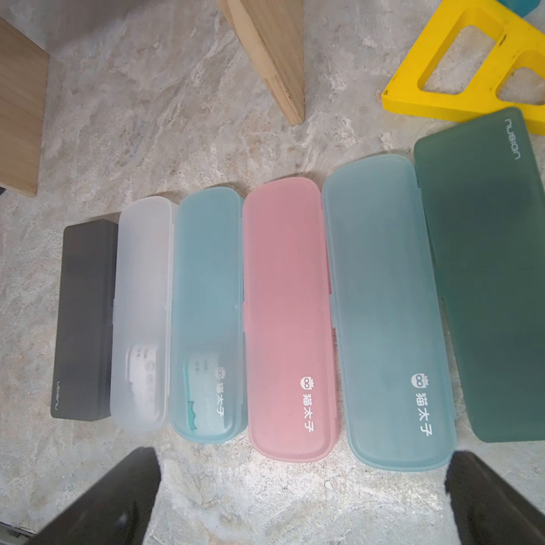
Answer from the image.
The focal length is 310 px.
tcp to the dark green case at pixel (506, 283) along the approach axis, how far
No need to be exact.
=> roughly 12cm
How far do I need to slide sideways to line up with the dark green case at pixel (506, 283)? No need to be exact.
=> 13cm right
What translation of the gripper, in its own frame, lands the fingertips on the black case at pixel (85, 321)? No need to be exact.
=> 23cm left, 9cm down and 21cm forward
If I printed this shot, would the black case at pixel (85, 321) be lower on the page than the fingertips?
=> no
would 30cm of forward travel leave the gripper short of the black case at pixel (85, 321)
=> no
